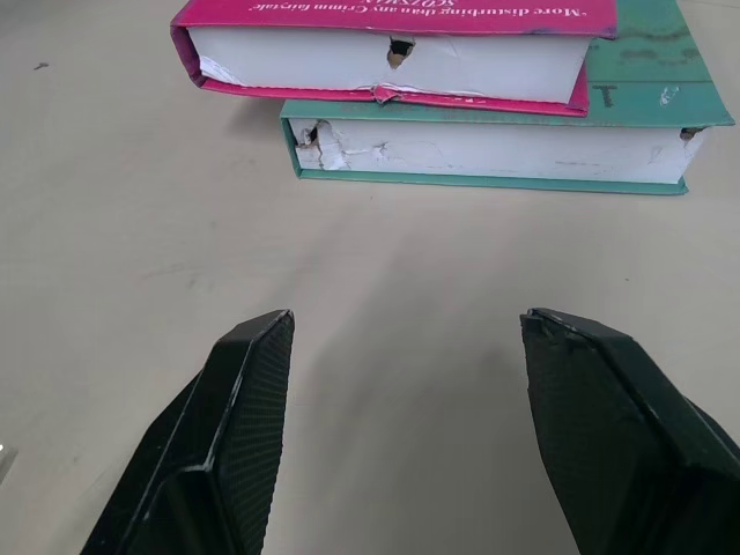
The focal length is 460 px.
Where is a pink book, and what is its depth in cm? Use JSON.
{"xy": [483, 54], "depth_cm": 15.1}
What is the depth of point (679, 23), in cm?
19.4
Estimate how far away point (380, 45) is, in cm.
15.7
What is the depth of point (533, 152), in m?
0.181
